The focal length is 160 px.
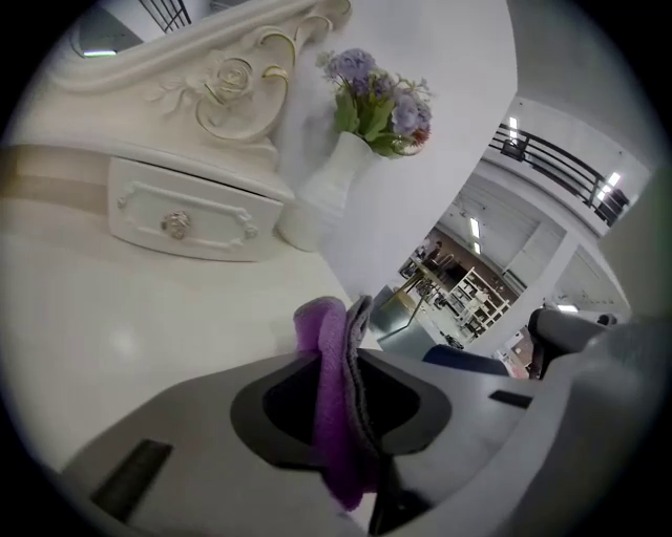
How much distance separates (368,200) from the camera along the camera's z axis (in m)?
0.40

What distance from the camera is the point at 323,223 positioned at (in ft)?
0.85

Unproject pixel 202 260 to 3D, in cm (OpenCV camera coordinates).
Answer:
(-13.8, -0.9, 13.4)

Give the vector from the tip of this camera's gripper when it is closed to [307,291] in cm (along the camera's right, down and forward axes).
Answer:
(-4.5, -2.5, 8.6)

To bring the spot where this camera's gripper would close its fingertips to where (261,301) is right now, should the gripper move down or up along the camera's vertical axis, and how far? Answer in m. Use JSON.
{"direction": "up", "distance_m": 0.022}

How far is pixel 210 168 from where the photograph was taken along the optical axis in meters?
0.10

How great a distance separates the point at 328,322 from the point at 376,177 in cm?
38.7

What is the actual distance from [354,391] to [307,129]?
36.0 cm

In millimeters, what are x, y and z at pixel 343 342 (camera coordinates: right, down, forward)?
(5, 49, 99)

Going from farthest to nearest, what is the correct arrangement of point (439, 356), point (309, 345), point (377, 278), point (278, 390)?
1. point (377, 278)
2. point (439, 356)
3. point (309, 345)
4. point (278, 390)

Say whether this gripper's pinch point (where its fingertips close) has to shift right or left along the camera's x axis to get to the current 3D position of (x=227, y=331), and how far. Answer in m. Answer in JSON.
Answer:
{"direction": "left", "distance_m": 0.090}

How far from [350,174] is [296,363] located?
0.867 feet

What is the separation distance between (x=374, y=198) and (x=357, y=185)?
7.4cm

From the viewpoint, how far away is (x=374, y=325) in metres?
1.73

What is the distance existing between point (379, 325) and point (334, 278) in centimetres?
175.2

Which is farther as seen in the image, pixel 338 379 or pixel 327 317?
pixel 327 317

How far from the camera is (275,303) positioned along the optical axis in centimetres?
15.1

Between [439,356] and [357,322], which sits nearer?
[357,322]

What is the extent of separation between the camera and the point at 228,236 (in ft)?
0.45

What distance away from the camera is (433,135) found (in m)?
0.33

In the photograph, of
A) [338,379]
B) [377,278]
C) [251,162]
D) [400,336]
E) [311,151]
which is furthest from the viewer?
[400,336]

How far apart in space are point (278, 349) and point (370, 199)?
405 mm

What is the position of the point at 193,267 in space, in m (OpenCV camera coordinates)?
(-0.136, -0.001, 0.121)

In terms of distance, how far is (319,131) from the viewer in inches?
9.36

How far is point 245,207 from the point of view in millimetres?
130

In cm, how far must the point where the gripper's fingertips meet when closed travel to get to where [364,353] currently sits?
2.0
